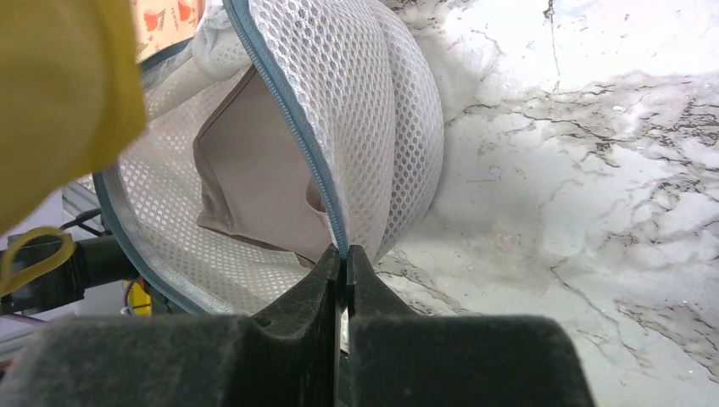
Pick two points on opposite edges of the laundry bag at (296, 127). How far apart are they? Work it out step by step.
True size ≈ 18.6 cm
Edge pixels: (104, 210), (429, 71)
Size in pixels = √((429 - 104)² + (210 - 71)²) = 353 px
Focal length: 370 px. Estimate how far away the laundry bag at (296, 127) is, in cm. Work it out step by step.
Depth = focal length × true size / size in pixels = 370 × 18.6 / 353 = 19.5 cm
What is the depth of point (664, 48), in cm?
15.6
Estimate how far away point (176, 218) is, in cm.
20.3
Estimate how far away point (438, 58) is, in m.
0.215
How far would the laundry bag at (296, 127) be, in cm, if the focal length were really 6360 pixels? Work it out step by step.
Depth = focal length × true size / size in pixels = 6360 × 18.6 / 353 = 335.1 cm
